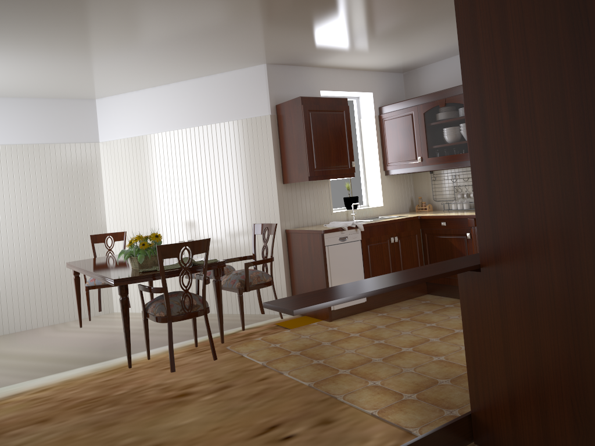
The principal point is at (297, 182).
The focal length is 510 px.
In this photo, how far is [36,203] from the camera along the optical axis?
216 inches

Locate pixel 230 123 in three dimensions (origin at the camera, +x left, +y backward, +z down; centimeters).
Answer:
(67, -518, -58)

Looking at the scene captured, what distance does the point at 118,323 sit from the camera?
17.4 feet

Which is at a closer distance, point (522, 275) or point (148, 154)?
point (522, 275)

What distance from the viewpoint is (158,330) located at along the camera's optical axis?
15.8 ft

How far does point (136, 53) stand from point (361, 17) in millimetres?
1880

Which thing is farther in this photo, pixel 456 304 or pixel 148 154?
pixel 148 154

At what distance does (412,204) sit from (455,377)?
10.4 ft

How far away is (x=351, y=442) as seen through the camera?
7.80 ft

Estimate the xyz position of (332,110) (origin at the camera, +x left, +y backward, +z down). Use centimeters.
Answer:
(-33, -486, -68)

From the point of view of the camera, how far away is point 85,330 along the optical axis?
5093mm

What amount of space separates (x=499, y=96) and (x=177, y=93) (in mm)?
4045

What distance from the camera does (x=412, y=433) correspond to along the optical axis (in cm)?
241

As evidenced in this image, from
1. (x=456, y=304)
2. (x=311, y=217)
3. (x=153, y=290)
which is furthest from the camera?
(x=311, y=217)

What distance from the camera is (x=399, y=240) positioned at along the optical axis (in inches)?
199

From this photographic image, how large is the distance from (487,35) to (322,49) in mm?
2747

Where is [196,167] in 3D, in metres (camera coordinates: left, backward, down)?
(1.05, -5.36, -0.15)

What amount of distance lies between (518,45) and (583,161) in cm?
51

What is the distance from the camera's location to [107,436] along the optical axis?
2.68m

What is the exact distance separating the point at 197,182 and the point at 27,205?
184cm

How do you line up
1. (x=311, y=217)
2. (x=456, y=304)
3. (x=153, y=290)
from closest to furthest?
(x=153, y=290)
(x=456, y=304)
(x=311, y=217)

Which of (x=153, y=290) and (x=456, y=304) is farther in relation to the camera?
(x=456, y=304)

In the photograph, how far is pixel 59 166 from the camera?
5.64 m
